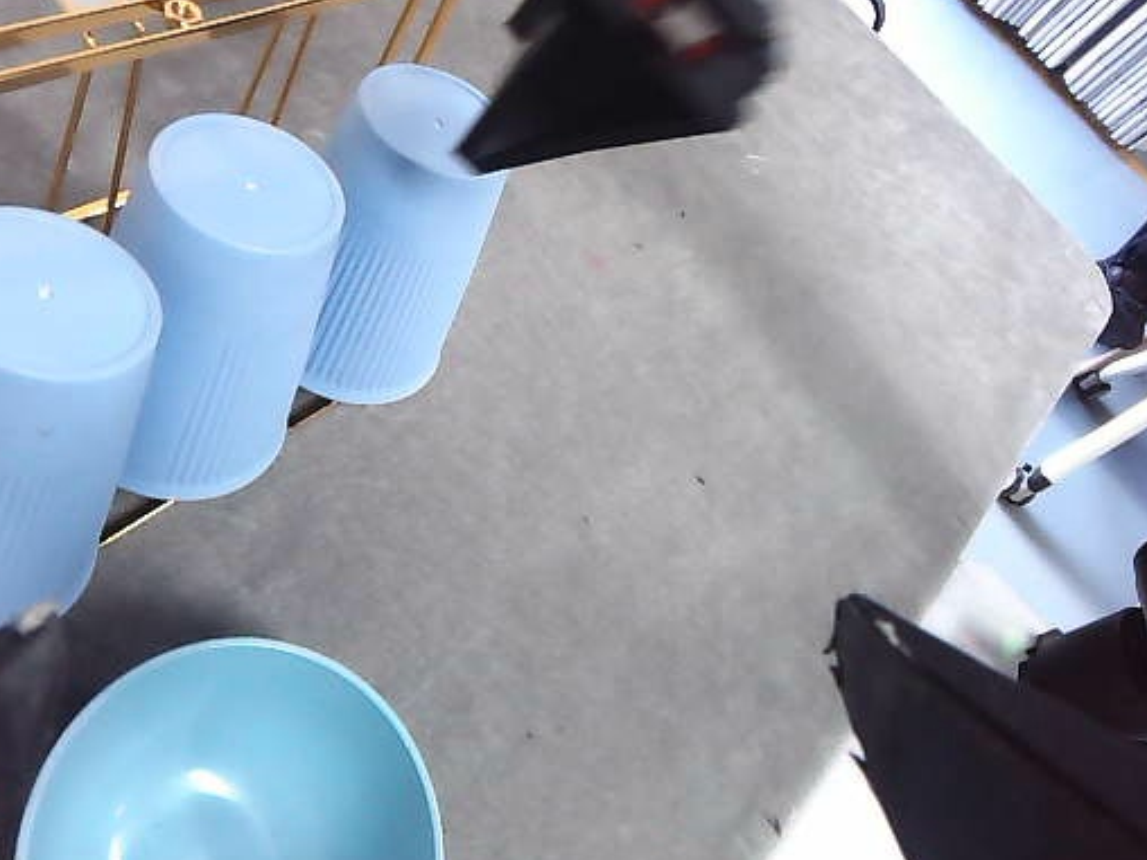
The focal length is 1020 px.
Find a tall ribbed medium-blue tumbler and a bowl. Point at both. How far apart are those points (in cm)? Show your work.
Tall ribbed medium-blue tumbler: at (421, 206), depth ≈ 33.9 cm
Bowl: at (240, 786), depth ≈ 33.9 cm
Difference across the image ≈ 20.1 cm
Depth difference = 33.9 − 33.9 = 0.0 cm
Distance = √(difference across the image² + depth difference²) = √(20.1² + 0.0²) = 20.1 cm
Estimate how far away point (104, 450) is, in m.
0.265
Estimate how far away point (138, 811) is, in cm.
32.3
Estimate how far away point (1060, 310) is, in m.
0.768
